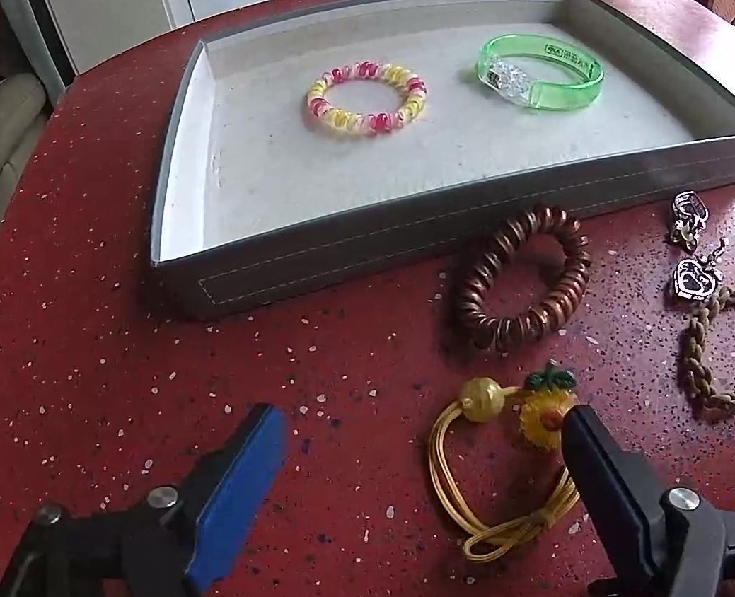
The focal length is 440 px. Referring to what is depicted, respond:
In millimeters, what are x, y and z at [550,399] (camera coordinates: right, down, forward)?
(50, 28, 112)

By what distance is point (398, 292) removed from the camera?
6.10 inches

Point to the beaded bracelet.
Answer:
(365, 102)

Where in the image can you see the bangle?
[540,74]

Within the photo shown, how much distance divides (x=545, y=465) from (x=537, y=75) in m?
0.218

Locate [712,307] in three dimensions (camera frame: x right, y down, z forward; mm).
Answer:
(127, 4, 126)

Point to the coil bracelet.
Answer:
[521,279]

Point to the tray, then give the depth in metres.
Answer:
[386, 257], 0.152 metres

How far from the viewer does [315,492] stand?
121mm

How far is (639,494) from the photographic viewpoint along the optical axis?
66mm

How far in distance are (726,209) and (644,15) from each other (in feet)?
0.962

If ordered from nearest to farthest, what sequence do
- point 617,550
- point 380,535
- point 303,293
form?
point 617,550 < point 380,535 < point 303,293

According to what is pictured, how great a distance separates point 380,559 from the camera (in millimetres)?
107

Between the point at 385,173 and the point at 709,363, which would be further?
the point at 385,173

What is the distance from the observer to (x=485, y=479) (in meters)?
0.116

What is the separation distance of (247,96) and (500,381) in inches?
8.78

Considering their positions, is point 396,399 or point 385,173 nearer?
point 396,399

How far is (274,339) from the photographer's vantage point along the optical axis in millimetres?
151

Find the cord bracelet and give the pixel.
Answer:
(505, 472)

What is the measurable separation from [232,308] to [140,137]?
177mm

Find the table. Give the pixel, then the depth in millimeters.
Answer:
(98, 348), 161 millimeters

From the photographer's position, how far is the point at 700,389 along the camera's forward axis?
0.113 metres

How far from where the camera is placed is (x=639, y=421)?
4.57 inches
